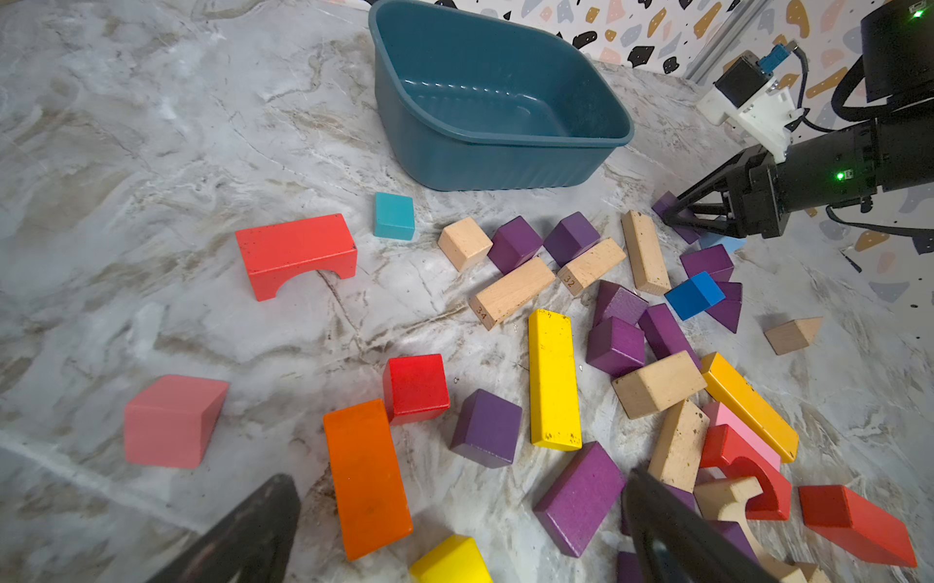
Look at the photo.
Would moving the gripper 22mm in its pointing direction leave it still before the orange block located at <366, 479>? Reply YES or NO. YES.
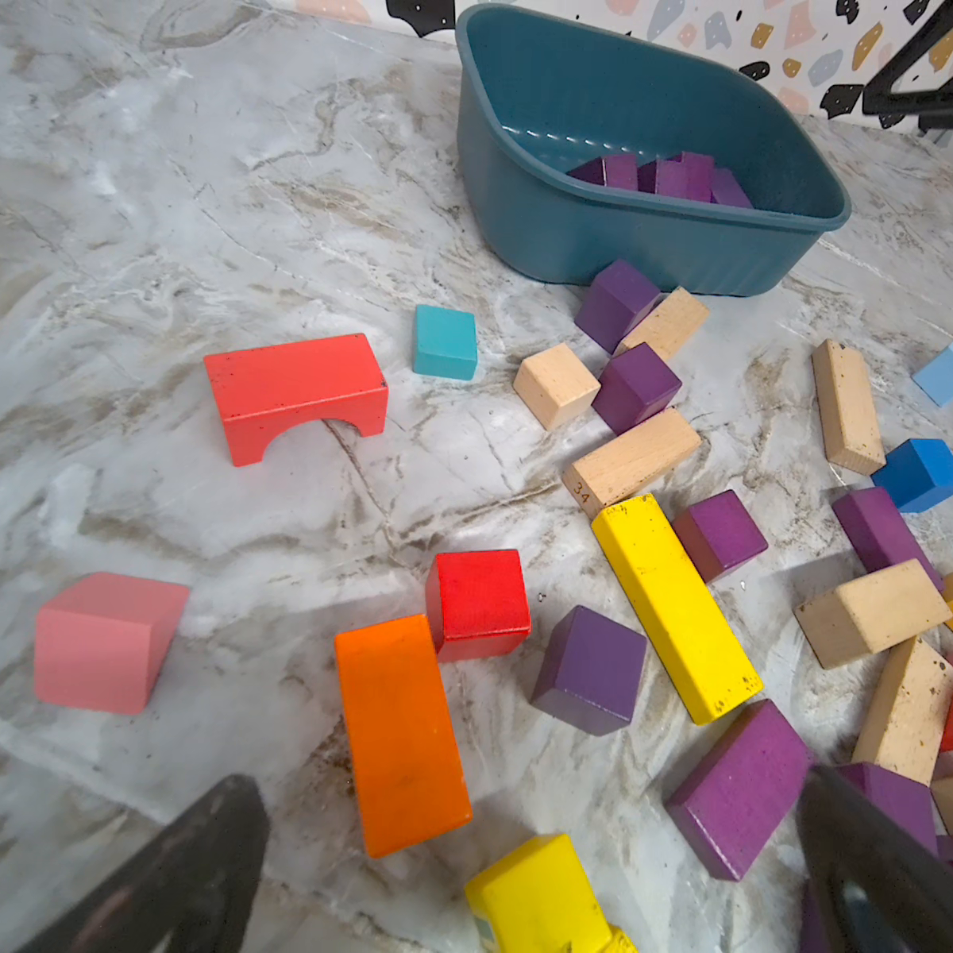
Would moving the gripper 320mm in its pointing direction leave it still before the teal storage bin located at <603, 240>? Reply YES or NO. NO.
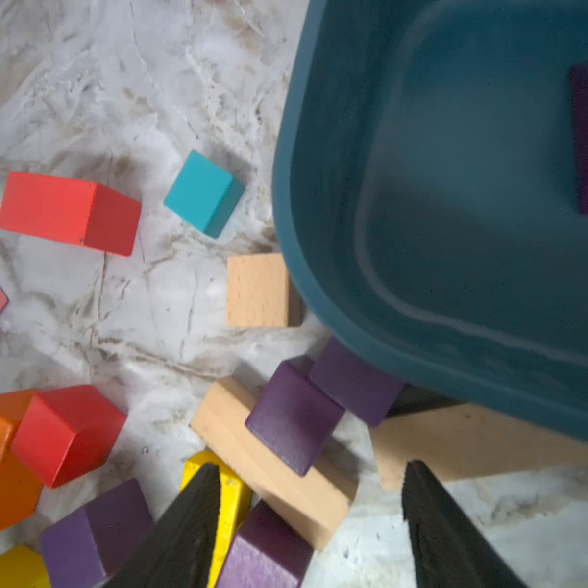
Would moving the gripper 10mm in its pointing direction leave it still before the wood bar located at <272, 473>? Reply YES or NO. YES.
